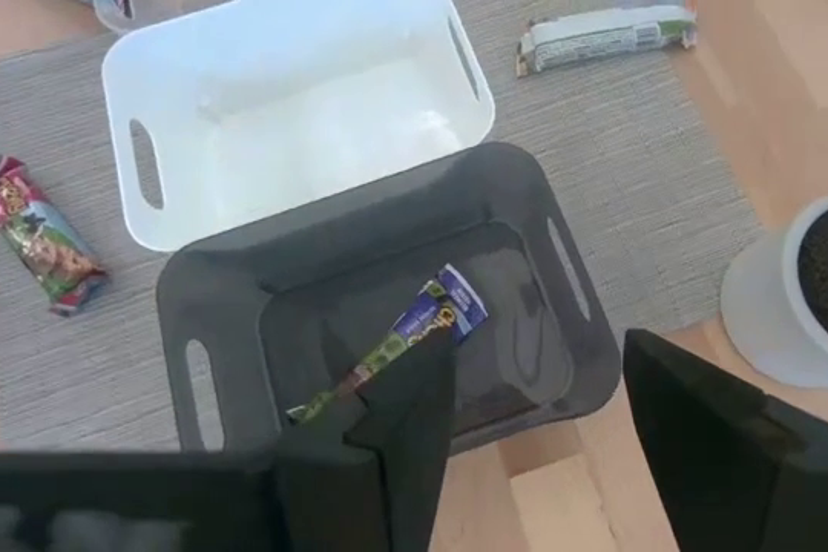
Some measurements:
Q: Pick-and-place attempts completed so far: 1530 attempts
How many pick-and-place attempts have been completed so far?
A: 1530 attempts have been completed so far.
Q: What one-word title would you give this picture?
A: Snacks
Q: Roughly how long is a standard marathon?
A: A standard marathon is about 42.2 kilometres long.
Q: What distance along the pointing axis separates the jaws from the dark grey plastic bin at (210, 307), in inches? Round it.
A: 5 inches.
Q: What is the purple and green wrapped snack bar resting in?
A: It is resting in the dark grey plastic tray.
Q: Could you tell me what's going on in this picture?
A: A dark gripper is over a grey tray with a wrapped snack bar in it, beside a white tray, other wrapped bars and a white pot on a wooden table with a grey mat.
